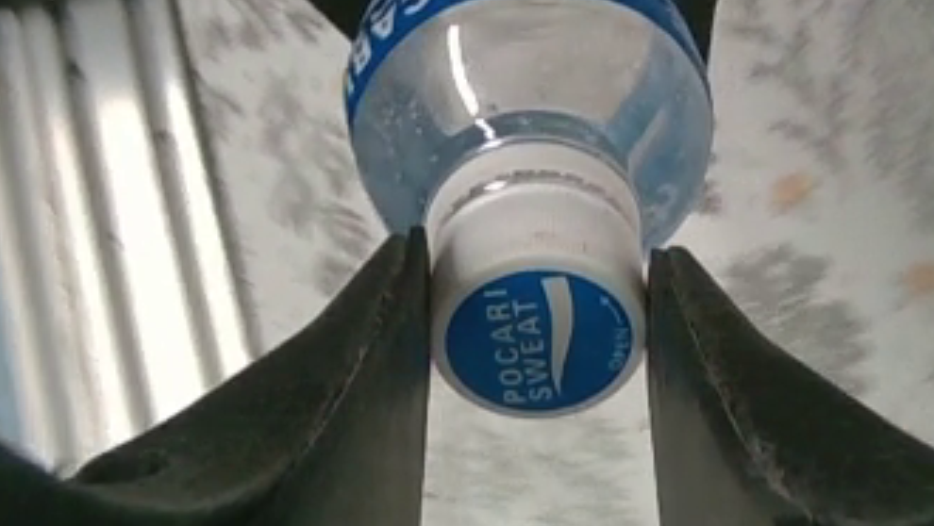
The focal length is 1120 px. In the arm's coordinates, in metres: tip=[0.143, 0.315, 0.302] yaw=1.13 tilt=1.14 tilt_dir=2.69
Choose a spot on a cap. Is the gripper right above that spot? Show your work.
Cap: at (536, 309)
Where the gripper would land: (544, 262)
Offset right in the image: about -0.001 m
Offset up in the image: about -0.007 m
Image right, in the arm's axes = (cos(yaw), sin(yaw)) = (cos(1.13), sin(1.13)) = (0.427, 0.904)
Image up, in the arm's axes = (-sin(yaw), cos(yaw)) = (-0.904, 0.427)
Move = offset right * image right + offset up * image up = -0.001 * (0.427, 0.904) + (-0.007) * (-0.904, 0.427) = (0.006, -0.004) m
Target = tip + move = (0.143, 0.315) + (0.006, -0.004) = (0.149, 0.311) m
Length of the move = sqrt(0.006^2 + (-0.004)^2) = 0.007 m
Lined up (within 0.02 m)? 0.007 < 0.02, so yes
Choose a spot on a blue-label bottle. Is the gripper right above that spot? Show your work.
Blue-label bottle: at (527, 55)
Where the gripper would land: (544, 262)
Offset right in the image: about -0.003 m
Offset up in the image: about 0.034 m
Image right, in the arm's axes = (cos(yaw), sin(yaw)) = (cos(1.13), sin(1.13)) = (0.427, 0.904)
Image up, in the arm's axes = (-sin(yaw), cos(yaw)) = (-0.904, 0.427)
Move = offset right * image right + offset up * image up = -0.003 * (0.427, 0.904) + 0.034 * (-0.904, 0.427) = (-0.032, 0.012) m
Target = tip + move = (0.143, 0.315) + (-0.032, 0.012) = (0.111, 0.327) m
Length of the move = sqrt((-0.032)^2 + 0.012^2) = 0.034 m
Lined up (within 0.02 m)? 0.034 >= 0.02, so no
